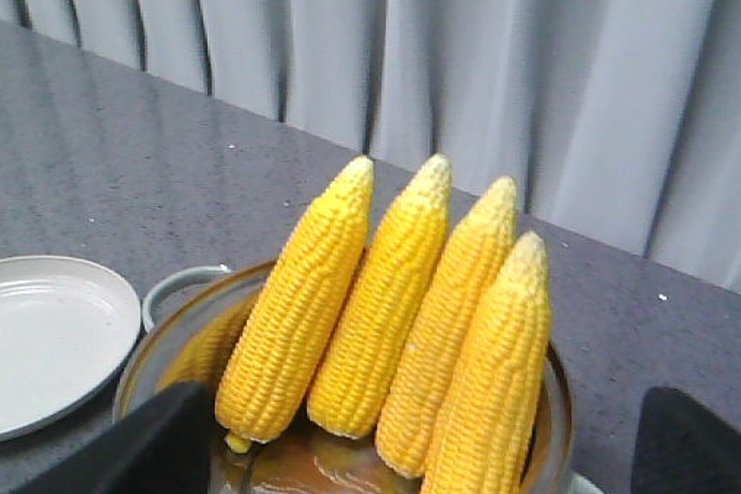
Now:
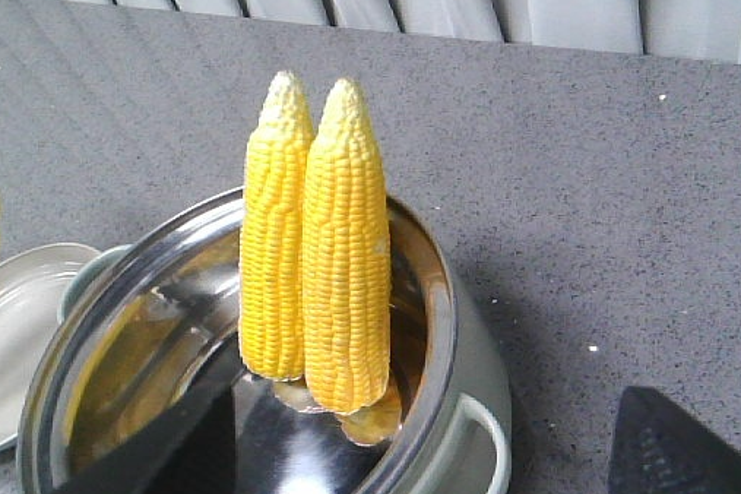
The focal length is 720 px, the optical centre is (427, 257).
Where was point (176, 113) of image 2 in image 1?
[201, 179]
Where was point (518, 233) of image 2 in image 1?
hidden
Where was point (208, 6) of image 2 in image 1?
[248, 101]
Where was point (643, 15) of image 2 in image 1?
[658, 226]
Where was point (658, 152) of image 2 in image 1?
[661, 337]
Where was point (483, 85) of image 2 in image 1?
hidden
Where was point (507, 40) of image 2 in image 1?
[529, 213]
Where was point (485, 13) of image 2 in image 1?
[521, 185]
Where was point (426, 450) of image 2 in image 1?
out of view
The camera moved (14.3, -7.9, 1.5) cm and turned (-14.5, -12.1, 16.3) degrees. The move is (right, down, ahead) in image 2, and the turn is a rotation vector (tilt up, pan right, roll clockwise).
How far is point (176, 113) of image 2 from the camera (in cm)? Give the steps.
Match in image 1: (201, 179)
Lens distortion: small
Without the rotation = (201, 179) rotated by (14.5, 12.1, -16.3) degrees = (313, 43)
Parallax in x = 313 - 176 = 137 px
Pixels from centre = 313 - 427 = -114 px
Depth = (focal length · move right - pixels from centre · move ahead) / parallax = (720 · 14.3 - (-114) · 1.5) / 137 = (10296 - (-171)) / 137 = 10467 / 137 = 76.4 cm
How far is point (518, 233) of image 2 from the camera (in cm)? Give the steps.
Match in image 1: hidden, so can't triangulate
Estimated depth ≈ 53.5 cm
